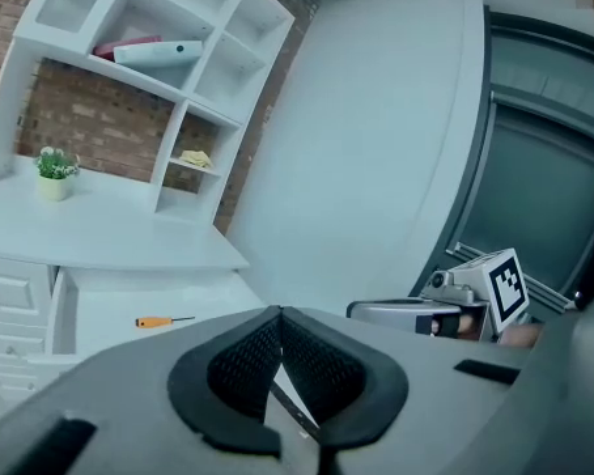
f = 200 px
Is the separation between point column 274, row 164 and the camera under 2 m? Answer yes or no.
yes

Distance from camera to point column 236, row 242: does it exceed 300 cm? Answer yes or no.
no

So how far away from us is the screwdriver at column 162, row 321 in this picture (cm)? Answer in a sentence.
The range from the camera to the screwdriver at column 162, row 321 is 45.2 cm.

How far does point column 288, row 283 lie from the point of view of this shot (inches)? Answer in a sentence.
Measured from the camera, point column 288, row 283 is 40.1 in away.

